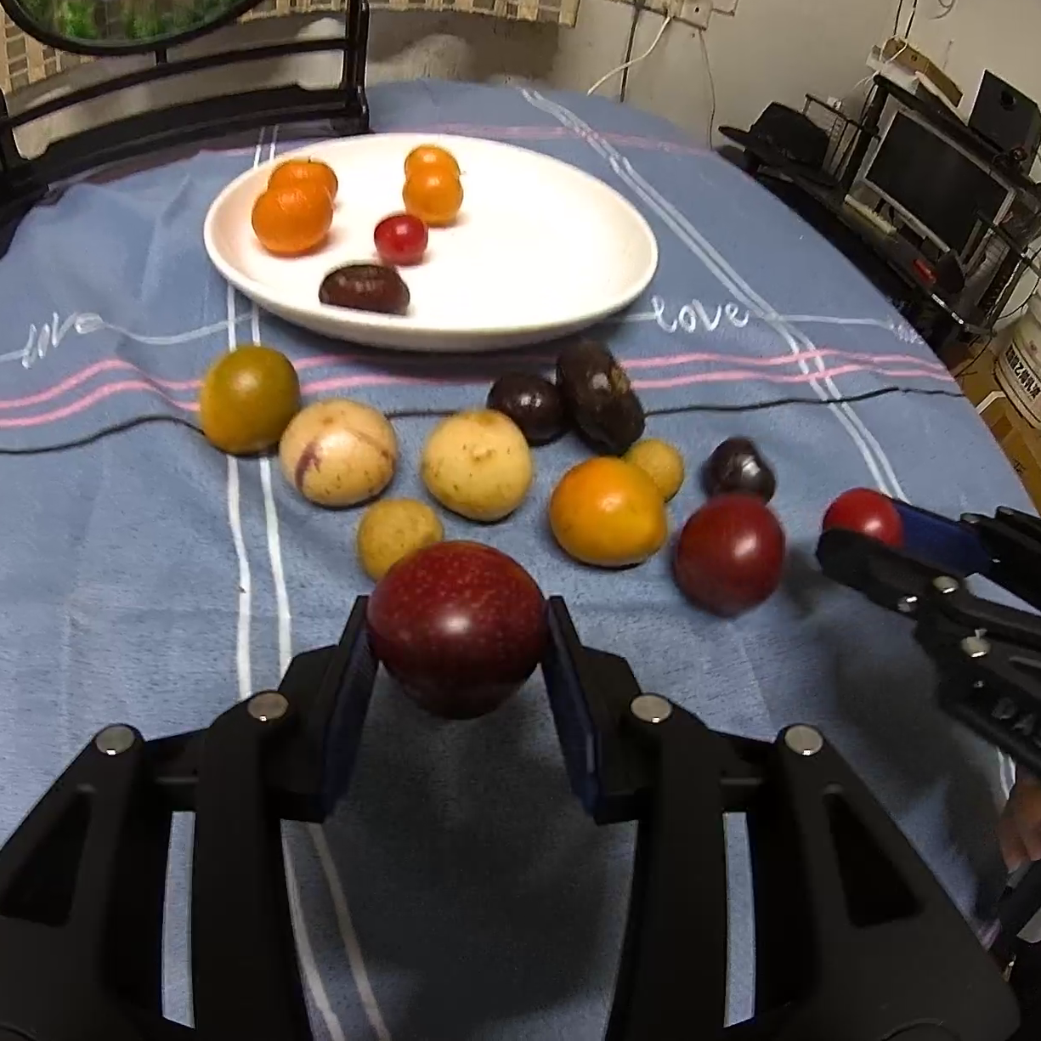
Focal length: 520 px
Depth relative to the camera, the white plate @ [544, 252] vs the orange fruit @ [606, 509]: closer or farther?
farther
one word, left or right: which side of the dark brown fruit @ [606, 413] is the small yellow fruit @ [393, 528] on in the picture?
left
quick one: does the small yellow fruit @ [393, 528] move right or left to get to the orange fruit @ [606, 509]?
right
To move the dark brown fruit @ [606, 413] onto the spot where the white plate @ [544, 252] is, which way and how far in camera left/right, up/down and forward/back?
left 0.2 cm, up 11.1 cm and forward 10.4 cm
Answer farther or closer: relative to the camera, which way must the white plate @ [544, 252] move to reach the small yellow fruit @ [393, 528]?
closer
Which vertical direction in the image is the small yellow fruit @ [393, 528] from the white plate @ [544, 252]? Answer up or down.
down
Compared with the orange fruit @ [606, 509], is the white plate @ [544, 252] down or up in the picture?
up
